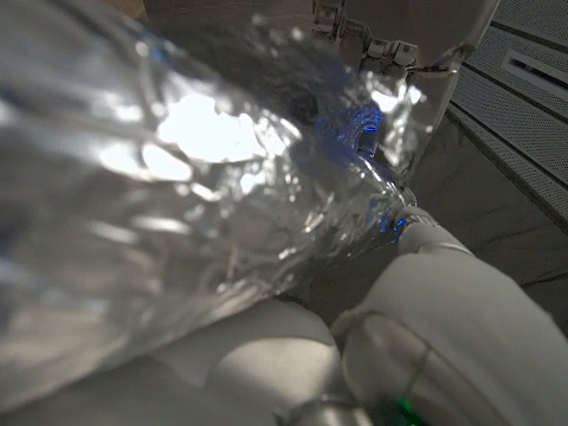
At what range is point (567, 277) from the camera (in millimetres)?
515

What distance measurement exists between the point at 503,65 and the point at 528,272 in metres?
1.148

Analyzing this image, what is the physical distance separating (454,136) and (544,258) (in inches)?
14.11

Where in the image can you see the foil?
[129,202]

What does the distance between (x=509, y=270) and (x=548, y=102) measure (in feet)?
3.194

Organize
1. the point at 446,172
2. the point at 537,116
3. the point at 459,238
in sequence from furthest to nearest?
the point at 537,116
the point at 446,172
the point at 459,238

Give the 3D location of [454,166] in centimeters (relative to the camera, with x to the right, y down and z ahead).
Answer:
(43.7, -11.0, 69.5)

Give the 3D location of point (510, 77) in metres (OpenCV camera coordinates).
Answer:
(0.996, -0.550, 1.214)

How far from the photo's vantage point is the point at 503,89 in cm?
123.9

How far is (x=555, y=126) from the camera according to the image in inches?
42.07

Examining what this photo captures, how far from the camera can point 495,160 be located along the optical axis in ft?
2.311

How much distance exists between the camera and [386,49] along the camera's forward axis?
192 mm

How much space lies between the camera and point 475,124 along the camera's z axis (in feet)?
4.429

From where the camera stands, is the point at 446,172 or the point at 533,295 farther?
the point at 446,172

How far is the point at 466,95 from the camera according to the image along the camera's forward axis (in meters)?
1.395

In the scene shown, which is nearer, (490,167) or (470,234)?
(470,234)

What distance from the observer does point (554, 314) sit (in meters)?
0.469

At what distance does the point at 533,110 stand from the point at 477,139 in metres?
0.655
